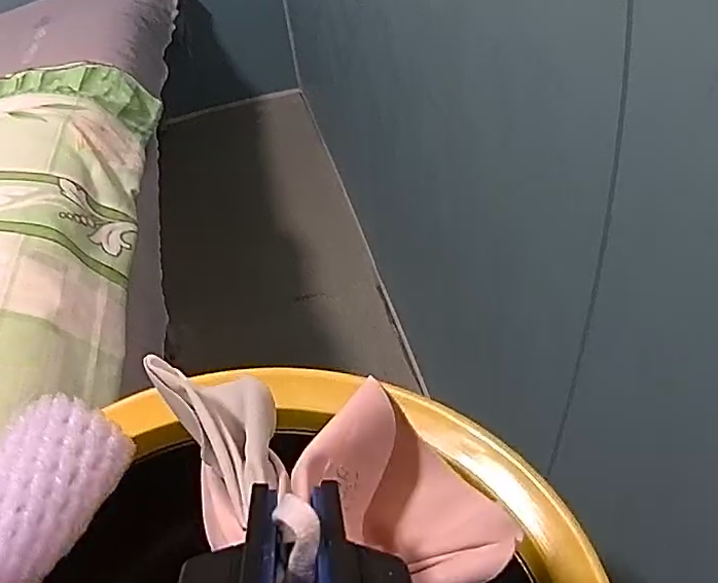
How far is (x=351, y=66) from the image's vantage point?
95.6 centimetres

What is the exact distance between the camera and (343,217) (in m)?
1.273

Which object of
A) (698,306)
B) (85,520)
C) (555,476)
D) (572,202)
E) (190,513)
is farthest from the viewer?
(555,476)

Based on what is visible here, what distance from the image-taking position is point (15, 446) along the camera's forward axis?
174 mm

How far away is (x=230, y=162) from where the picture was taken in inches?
59.22

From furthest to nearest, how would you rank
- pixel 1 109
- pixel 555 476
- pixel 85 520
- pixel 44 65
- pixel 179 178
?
pixel 179 178
pixel 44 65
pixel 1 109
pixel 555 476
pixel 85 520

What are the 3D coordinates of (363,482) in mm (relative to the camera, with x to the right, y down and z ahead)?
(1, 42, 135)

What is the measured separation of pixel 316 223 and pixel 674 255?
1.046 meters

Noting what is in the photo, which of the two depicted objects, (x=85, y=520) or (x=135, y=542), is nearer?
(x=85, y=520)

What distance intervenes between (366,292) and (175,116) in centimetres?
96.0

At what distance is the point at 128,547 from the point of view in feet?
0.845

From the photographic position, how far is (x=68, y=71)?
0.797m

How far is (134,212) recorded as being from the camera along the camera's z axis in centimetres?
58.5

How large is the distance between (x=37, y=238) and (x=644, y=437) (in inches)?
17.72

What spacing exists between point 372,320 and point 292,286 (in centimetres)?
17.9

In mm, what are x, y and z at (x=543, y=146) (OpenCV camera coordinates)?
(114, -89, 370)

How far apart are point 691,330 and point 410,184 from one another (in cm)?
53.3

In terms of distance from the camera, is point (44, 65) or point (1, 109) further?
point (44, 65)

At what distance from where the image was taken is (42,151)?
0.551 m

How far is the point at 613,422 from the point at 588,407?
3.2 cm

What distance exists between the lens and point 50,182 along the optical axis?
20.41 inches

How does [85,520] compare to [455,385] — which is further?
[455,385]

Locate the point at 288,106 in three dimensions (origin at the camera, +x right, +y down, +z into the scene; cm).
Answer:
(-18.6, -51.1, 168.5)
